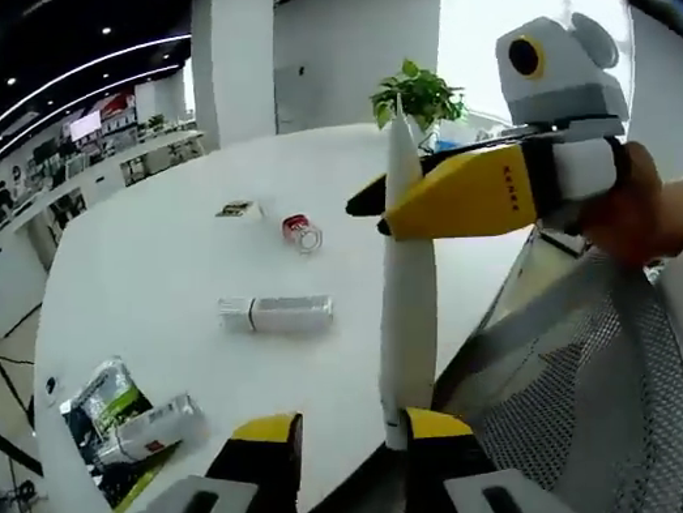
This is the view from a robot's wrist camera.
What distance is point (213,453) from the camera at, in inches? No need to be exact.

6 inches.

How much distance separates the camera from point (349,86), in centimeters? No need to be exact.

267 centimeters.

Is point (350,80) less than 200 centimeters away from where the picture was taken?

Nope.

